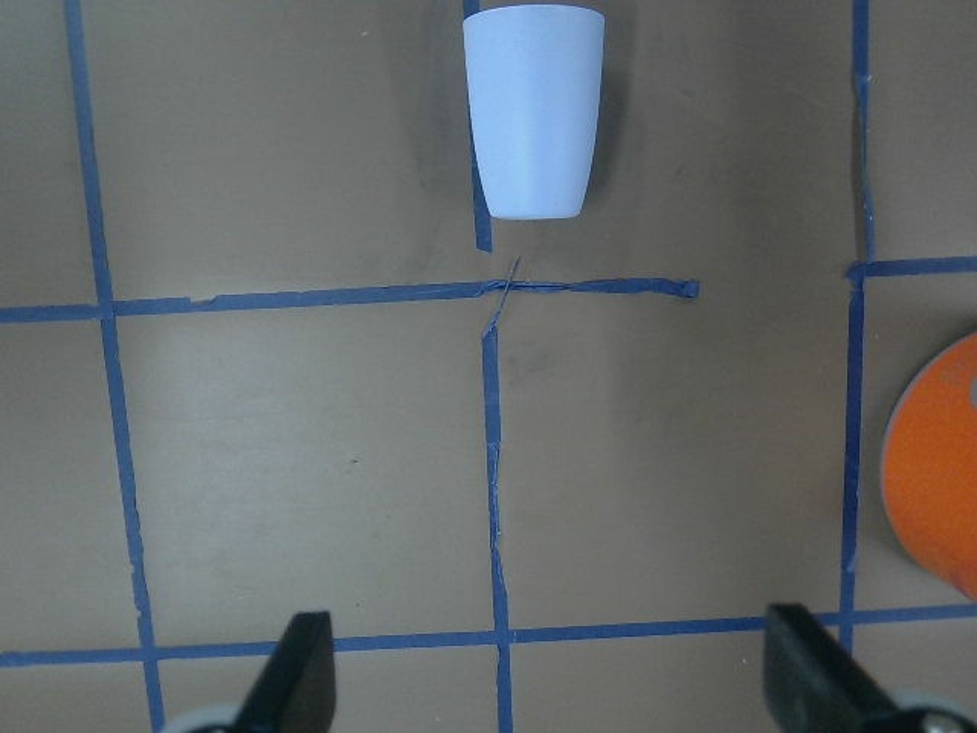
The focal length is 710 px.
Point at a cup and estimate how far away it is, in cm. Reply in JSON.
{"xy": [535, 106], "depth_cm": 38.2}
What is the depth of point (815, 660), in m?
0.123
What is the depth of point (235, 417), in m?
0.465
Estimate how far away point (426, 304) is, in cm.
45.5
